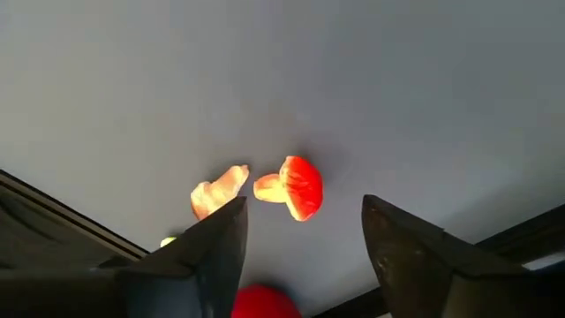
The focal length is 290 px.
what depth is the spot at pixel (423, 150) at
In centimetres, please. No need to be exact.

Depth: 13 cm.

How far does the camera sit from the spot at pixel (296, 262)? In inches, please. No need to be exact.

It's about 8 in away.

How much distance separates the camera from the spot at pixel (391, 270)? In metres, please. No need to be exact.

Roughly 0.08 m.

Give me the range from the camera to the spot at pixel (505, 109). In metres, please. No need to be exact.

0.11 m, roughly.

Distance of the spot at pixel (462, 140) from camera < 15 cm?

Yes.

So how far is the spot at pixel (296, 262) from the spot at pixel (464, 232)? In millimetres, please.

Somewhere around 104 mm.

